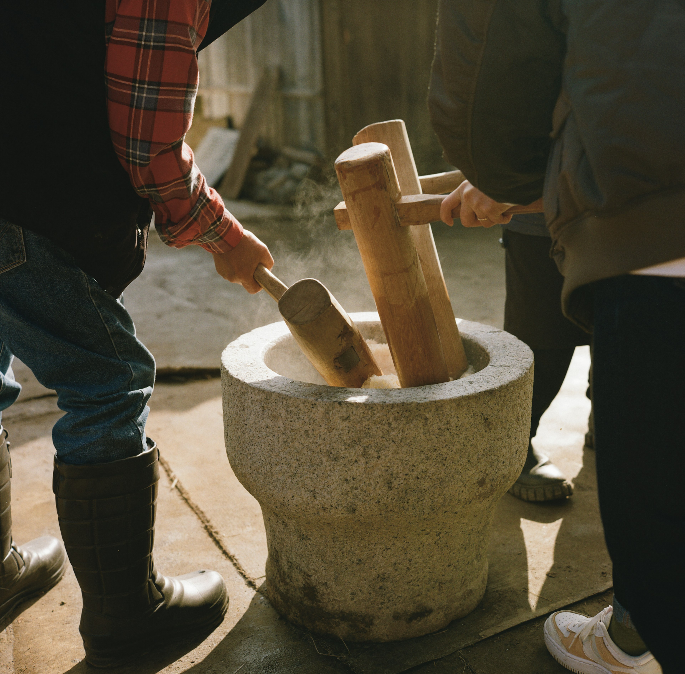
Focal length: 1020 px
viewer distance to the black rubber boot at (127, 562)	172.7 cm
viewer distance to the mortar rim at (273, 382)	169.7 cm
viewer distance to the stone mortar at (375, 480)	161.8 cm
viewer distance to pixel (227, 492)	234.8 cm
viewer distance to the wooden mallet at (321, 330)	173.6 cm
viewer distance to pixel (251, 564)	205.8 cm
